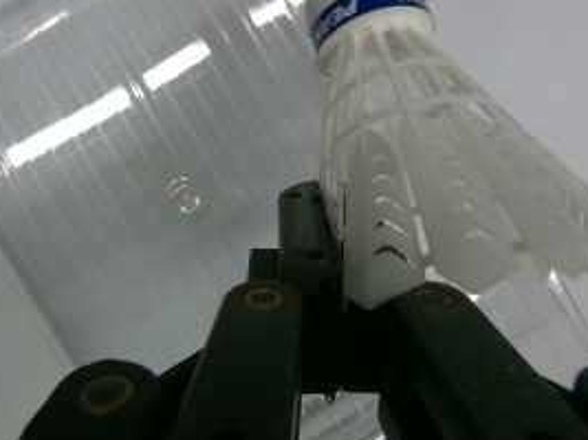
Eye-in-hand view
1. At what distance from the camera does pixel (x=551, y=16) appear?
0.201 metres
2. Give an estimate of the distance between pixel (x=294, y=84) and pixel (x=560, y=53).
0.114 metres
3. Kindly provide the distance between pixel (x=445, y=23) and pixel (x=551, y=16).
0.046 metres
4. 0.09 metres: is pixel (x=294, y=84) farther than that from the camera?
yes
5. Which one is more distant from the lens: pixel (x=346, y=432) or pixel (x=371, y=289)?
pixel (x=346, y=432)
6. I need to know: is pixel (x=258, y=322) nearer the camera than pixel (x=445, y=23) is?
yes
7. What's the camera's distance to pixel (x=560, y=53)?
0.202 metres
